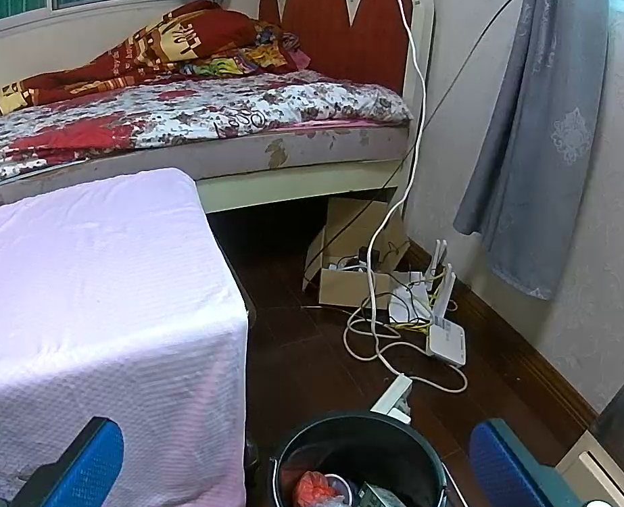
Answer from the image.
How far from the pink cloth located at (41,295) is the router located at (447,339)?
93.5cm
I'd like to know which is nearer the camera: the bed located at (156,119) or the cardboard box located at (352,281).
The bed
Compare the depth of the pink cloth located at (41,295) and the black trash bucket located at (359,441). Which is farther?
The black trash bucket
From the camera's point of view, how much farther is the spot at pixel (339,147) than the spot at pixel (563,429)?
31.3cm
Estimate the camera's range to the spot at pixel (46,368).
37.7cm
